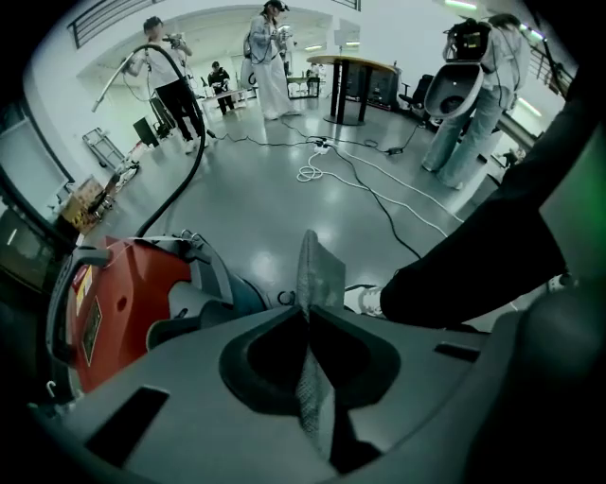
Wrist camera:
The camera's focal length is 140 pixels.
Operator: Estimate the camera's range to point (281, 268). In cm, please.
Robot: approximately 52.7 centimetres
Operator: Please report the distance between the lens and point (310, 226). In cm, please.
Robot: approximately 62.8 centimetres
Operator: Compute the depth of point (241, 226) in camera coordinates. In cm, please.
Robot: approximately 64.0 centimetres
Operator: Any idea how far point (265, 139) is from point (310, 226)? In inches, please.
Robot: approximately 45.1 inches
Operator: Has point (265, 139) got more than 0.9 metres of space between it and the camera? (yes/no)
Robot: yes
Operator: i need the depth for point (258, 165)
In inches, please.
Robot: approximately 36.2 inches
